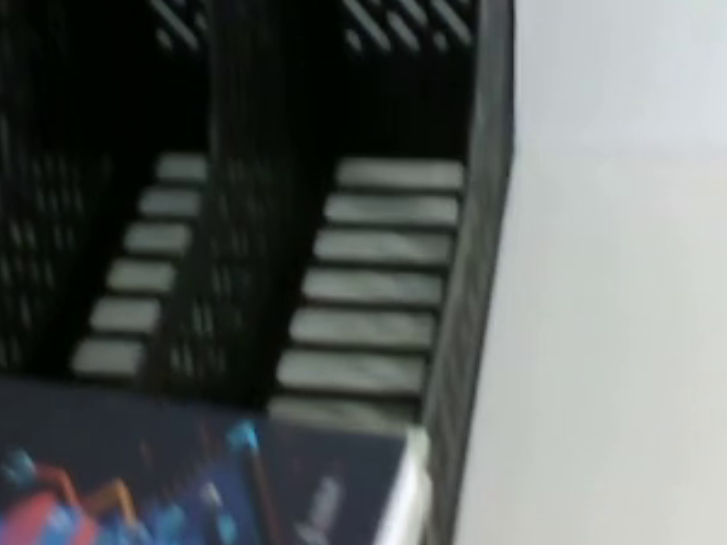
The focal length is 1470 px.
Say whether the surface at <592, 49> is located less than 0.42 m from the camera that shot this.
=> Nope.
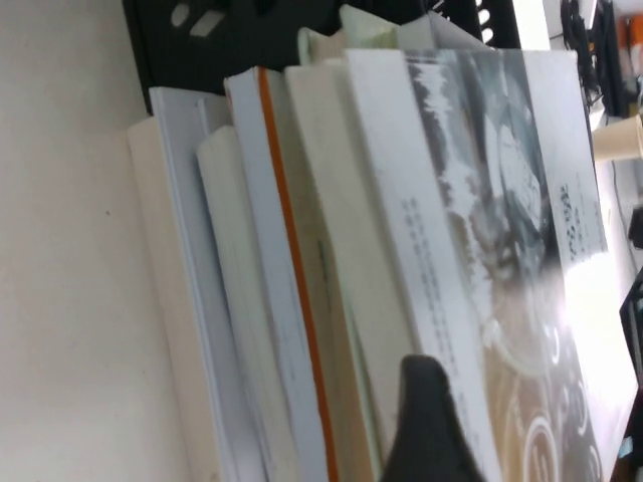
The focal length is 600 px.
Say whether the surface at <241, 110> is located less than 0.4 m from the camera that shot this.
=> Yep.
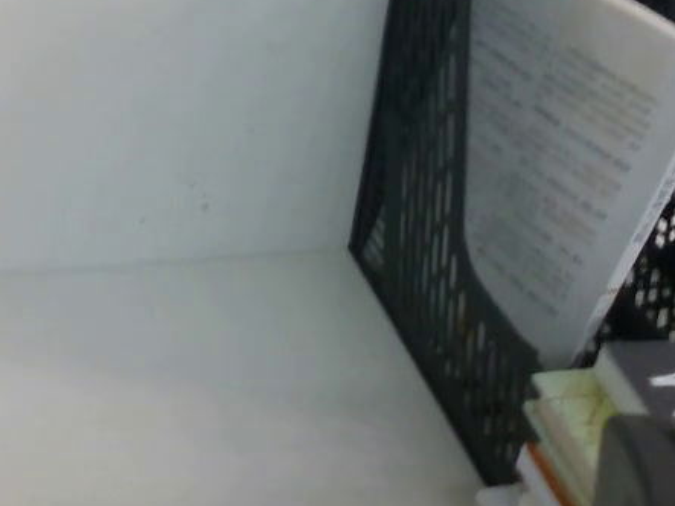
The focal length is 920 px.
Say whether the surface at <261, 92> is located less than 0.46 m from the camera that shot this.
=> Nope.
